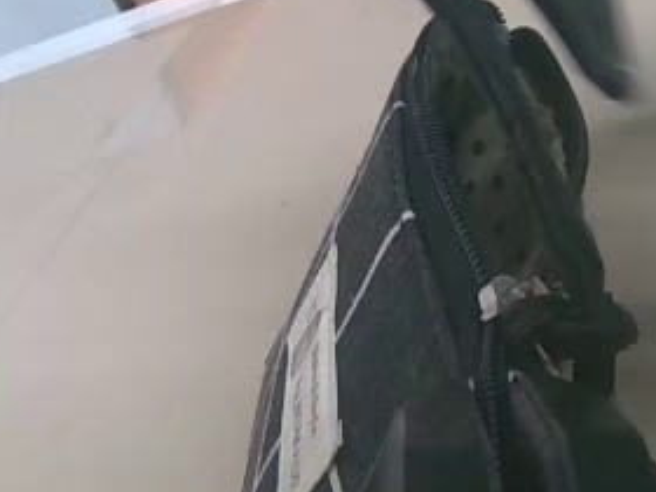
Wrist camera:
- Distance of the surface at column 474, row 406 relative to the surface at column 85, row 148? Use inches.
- Estimated: 20.8 in.
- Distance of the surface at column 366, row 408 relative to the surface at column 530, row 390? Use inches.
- Estimated: 1.9 in.
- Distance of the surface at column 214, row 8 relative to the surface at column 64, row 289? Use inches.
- Estimated: 15.5 in.
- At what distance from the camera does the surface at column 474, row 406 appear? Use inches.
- 3.2 in, roughly.
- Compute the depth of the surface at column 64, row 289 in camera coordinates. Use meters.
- Close to 0.427 m.
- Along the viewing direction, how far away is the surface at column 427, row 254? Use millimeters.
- That's 124 mm.
